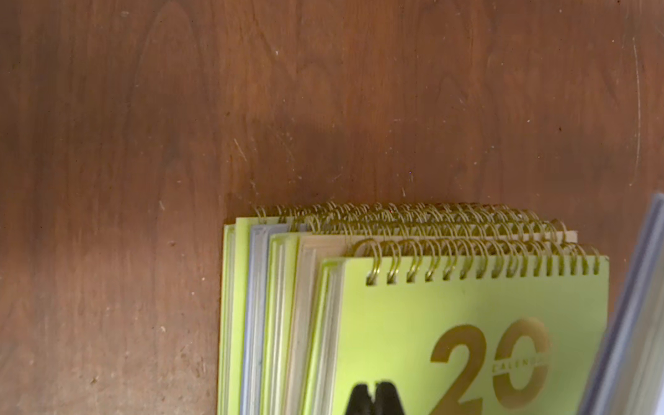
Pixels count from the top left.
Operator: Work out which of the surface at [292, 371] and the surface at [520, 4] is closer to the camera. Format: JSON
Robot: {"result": "surface at [292, 371]"}
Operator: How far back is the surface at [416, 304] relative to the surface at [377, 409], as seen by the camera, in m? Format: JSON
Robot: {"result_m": 0.061}
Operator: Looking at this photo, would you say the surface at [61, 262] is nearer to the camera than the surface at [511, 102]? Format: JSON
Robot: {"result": true}
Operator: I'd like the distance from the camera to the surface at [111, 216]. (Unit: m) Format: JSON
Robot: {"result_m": 0.168}
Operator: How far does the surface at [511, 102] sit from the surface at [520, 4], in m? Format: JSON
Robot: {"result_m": 0.061}
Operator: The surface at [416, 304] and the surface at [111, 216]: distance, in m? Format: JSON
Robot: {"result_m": 0.117}
